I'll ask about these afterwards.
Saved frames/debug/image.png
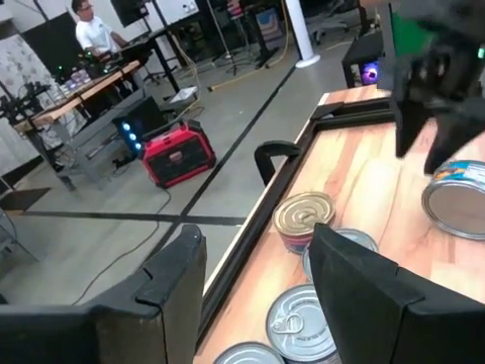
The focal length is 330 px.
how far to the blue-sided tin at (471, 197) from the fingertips 32.1 cm
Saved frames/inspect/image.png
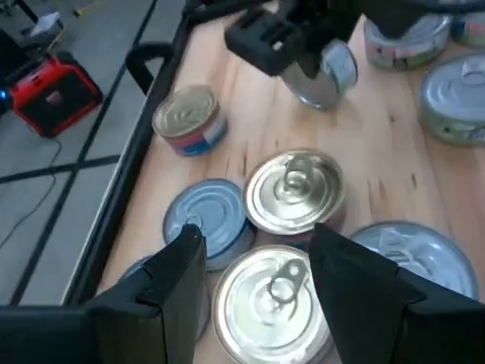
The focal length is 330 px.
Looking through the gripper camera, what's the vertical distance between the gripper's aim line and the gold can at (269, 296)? Down: 9.8 cm
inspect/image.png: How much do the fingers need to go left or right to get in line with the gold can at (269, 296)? Right: 2.0 cm
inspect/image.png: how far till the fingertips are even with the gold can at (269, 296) 9.5 cm
